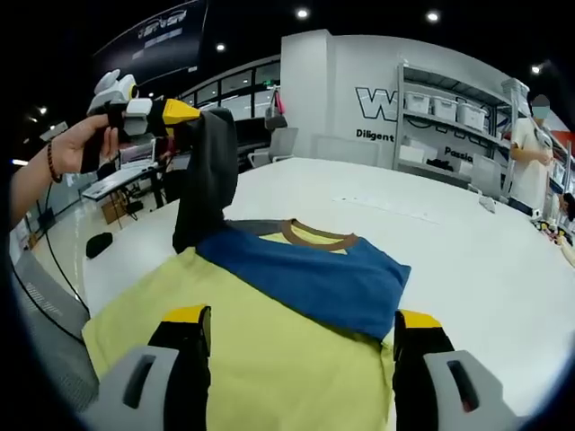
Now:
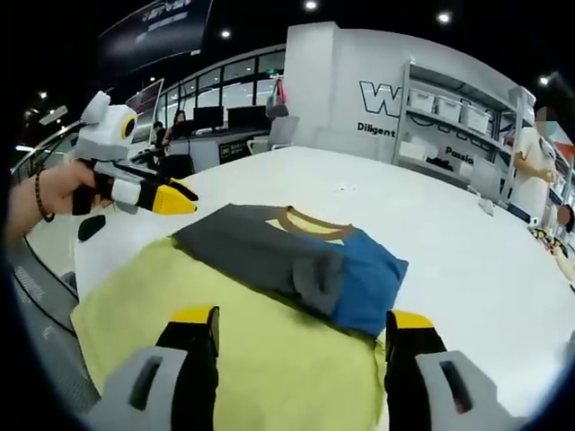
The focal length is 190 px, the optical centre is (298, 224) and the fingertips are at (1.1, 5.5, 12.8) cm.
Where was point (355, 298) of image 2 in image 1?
[360, 303]
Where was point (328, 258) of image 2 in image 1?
[332, 267]
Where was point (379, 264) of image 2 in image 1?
[382, 270]
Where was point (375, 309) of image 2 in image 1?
[379, 313]
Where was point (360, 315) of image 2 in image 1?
[366, 319]
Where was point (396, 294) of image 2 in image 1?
[399, 298]
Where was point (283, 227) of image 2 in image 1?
[288, 240]
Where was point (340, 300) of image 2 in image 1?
[346, 305]
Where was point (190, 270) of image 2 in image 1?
[199, 282]
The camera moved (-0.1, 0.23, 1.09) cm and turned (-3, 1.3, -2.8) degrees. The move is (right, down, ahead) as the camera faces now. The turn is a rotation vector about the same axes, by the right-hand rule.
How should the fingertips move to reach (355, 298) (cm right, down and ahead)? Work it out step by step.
Same point in image 1: (360, 303)
Lens distortion: small
With the camera's turn undone = (360, 303) rotated by (3, -1.3, 2.8) degrees = (350, 294)
Shift in x = 350 − 355 = -5 px, too small to triangulate
Estimated depth ≈ 18.8 cm
Right of the camera ≈ 6.1 cm
Down from the camera ≈ 8.0 cm
Offset = (right, down, depth) − fingertips = (6.1, 8.0, 18.8) − (1.1, 5.5, 12.8) = (5.0, 2.5, 6.0) cm
Between the fingers? no
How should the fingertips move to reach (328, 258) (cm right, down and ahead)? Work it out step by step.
Same point in image 1: (332, 267)
Lens distortion: small
With the camera's turn undone = (332, 267) rotated by (3, -1.3, 2.8) degrees = (325, 258)
Shift in x = 325 − 328 = -3 px, too small to triangulate
Estimated depth ≈ 24.8 cm
Right of the camera = (x − centre x) × depth ÷ focal length = (328 − 298) × 24.8 ÷ 190 = 3.9 cm
Down from the camera = (y − centre y) × depth ÷ focal length = (258 − 224) × 24.8 ÷ 190 = 4.4 cm
Offset = (right, down, depth) − fingertips = (3.9, 4.4, 24.8) − (1.1, 5.5, 12.8) = (2.8, -1.1, 12.0) cm
Between the fingers? no
